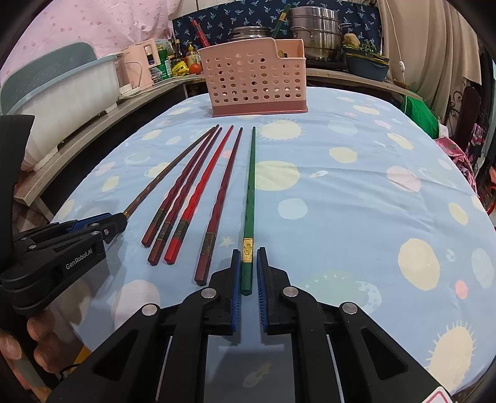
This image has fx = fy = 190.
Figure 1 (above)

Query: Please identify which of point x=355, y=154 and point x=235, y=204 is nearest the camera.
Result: Going with point x=235, y=204.
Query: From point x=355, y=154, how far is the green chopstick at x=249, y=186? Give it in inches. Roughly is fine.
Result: It's about 6 inches.
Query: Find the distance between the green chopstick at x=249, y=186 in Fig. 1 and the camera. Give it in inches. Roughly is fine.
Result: It's roughly 7 inches from the lens.
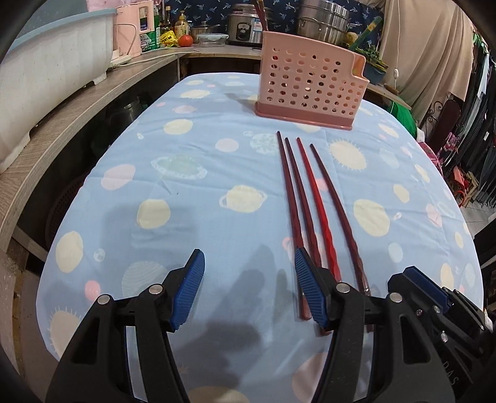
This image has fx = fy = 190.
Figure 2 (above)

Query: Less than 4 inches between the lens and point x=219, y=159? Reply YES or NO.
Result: NO
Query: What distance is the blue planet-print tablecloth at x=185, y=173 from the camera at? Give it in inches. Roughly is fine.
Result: It's 8 inches away.
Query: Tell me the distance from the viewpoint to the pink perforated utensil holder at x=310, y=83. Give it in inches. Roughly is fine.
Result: It's about 10 inches away.
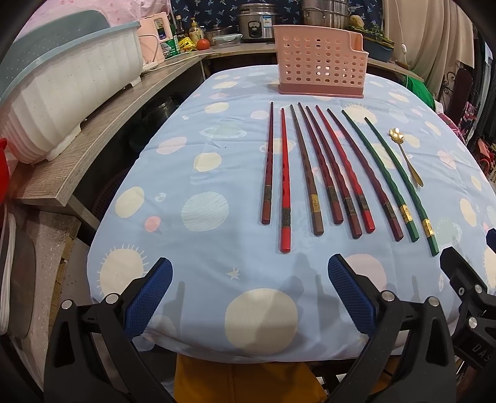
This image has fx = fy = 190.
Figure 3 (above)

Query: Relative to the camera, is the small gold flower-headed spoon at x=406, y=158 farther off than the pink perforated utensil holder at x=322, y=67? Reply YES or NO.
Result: NO
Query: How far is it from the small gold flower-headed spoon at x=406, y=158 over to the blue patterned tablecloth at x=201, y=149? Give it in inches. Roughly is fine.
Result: Somewhere around 11 inches.
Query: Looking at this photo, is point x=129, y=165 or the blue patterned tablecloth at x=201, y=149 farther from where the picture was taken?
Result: Looks like point x=129, y=165.
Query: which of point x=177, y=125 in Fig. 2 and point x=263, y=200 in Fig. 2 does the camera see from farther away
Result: Probably point x=177, y=125 in Fig. 2.
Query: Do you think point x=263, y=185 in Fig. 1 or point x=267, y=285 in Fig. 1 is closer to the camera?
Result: Point x=267, y=285 in Fig. 1, it seems.
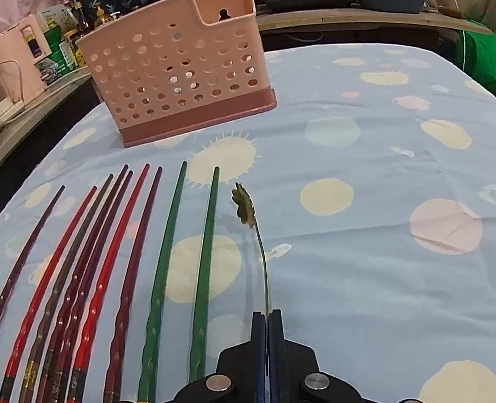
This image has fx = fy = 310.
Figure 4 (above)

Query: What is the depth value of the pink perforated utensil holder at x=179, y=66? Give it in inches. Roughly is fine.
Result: 11 inches.
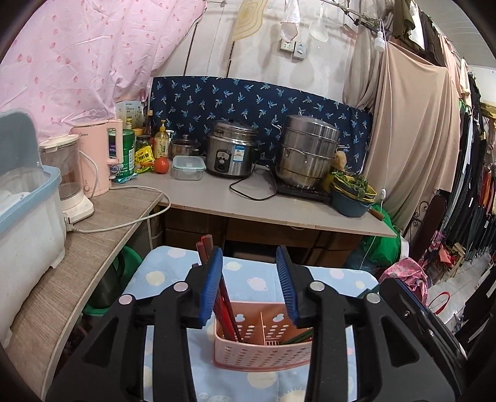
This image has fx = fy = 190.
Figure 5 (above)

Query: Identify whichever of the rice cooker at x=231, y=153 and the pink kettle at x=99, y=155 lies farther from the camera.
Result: Farther: the rice cooker
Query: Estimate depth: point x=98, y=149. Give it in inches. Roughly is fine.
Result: Looks like 18 inches.
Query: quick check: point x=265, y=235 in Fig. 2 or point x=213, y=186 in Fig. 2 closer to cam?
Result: Pretty sure it's point x=265, y=235 in Fig. 2.
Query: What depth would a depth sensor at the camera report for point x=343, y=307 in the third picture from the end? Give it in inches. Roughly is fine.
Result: Roughly 4 inches.
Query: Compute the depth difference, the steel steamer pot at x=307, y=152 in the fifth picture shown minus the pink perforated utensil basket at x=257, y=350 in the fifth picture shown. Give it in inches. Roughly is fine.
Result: Something like 24 inches.
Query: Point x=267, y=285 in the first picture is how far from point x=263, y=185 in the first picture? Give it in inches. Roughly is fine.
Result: It comes to 5 inches.
